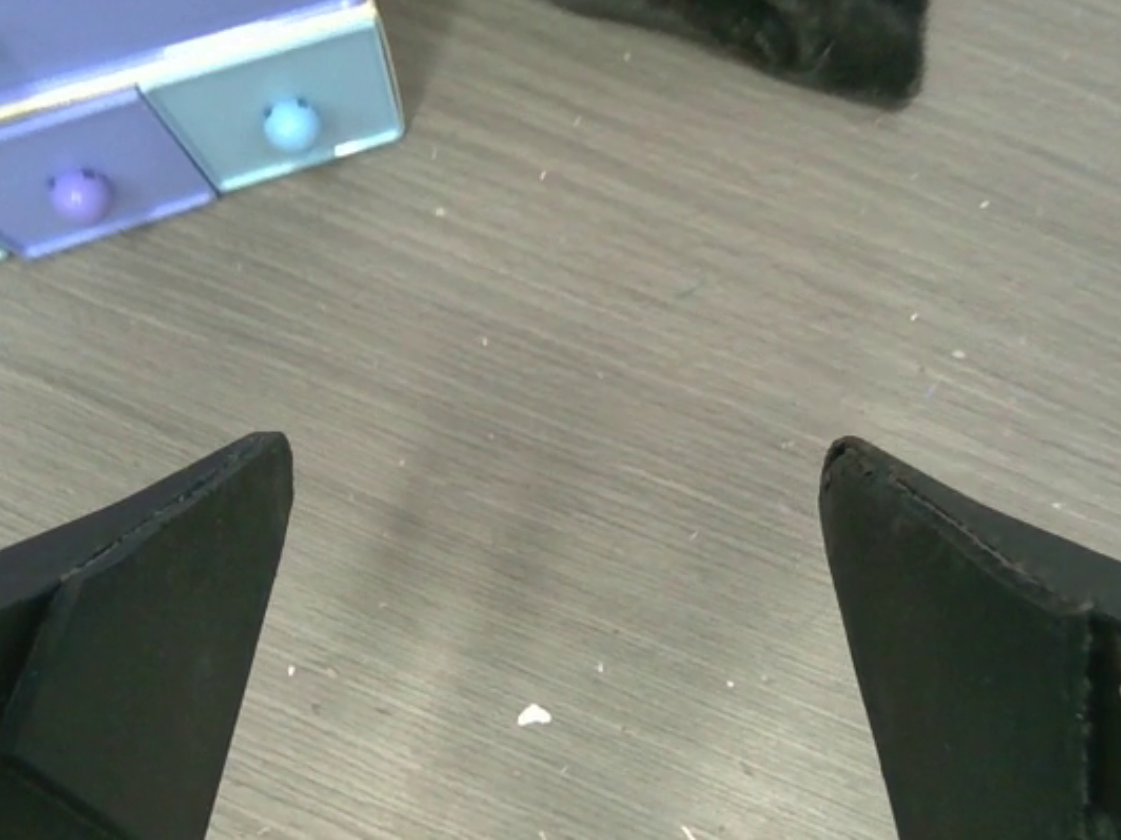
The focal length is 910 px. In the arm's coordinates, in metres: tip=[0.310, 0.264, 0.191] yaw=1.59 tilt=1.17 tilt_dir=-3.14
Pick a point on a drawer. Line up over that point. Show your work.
Drawer: pixel (72, 175)
Going straight down, the gripper lands at: (538, 547)
Offset right in the picture: about -0.153 m
Offset up in the picture: about 0.114 m
Picture right, in the arm's axes = (cos(yaw), sin(yaw)) = (cos(1.59), sin(1.59)) = (-0.019, 1.000)
Picture up, in the arm's axes = (-sin(yaw), cos(yaw)) = (-1.000, -0.019)
Move = offset right * picture right + offset up * picture up = -0.153 * (-0.019, 1.000) + 0.114 * (-1.000, -0.019) = (-0.111, -0.155) m
Target = tip + move = (0.310, 0.264) + (-0.111, -0.155) = (0.199, 0.109) m
Distance to move = sqrt((-0.111)^2 + (-0.155)^2) = 0.191 m
Lined up already (within 0.02 m)? 0.191 >= 0.02, so no
